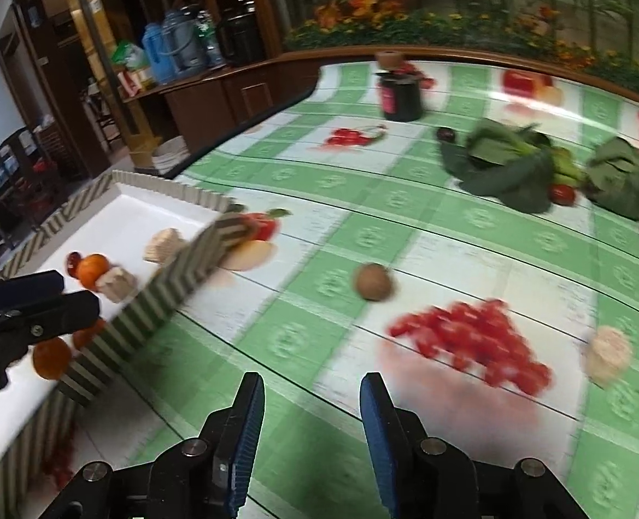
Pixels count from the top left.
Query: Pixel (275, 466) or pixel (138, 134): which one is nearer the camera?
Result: pixel (275, 466)
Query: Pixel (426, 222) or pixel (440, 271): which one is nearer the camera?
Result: pixel (440, 271)
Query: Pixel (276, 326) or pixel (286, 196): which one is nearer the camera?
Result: pixel (276, 326)
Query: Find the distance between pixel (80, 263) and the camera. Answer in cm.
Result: 23.5
